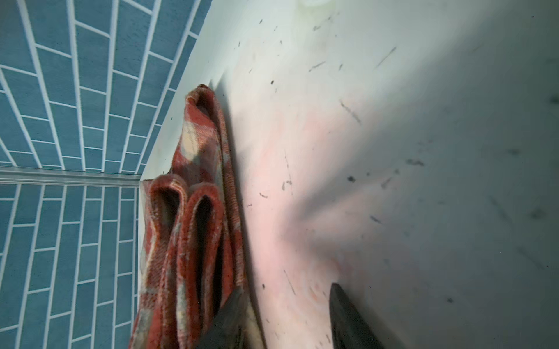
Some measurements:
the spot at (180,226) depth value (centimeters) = 12.9
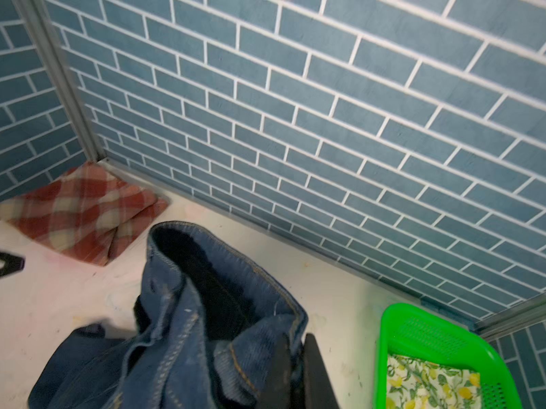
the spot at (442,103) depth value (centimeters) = 33.8
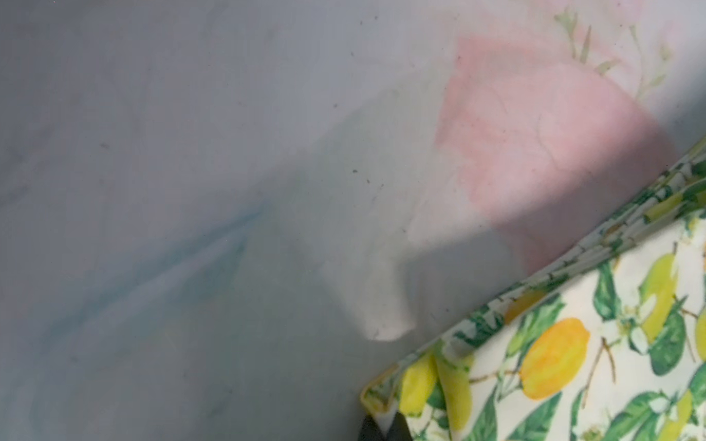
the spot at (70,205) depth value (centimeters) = 7.2
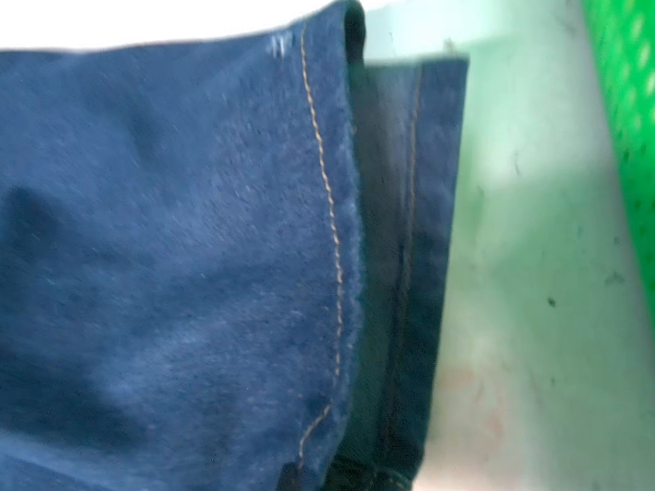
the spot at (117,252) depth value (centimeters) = 13.7
